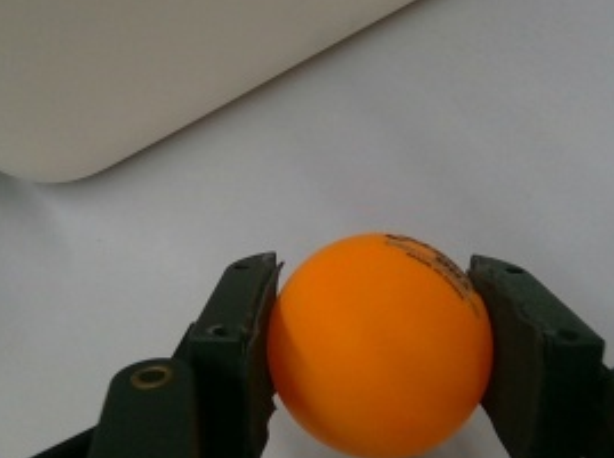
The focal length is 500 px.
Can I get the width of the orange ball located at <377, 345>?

roughly 32 millimeters

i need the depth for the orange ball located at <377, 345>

roughly 66 millimeters

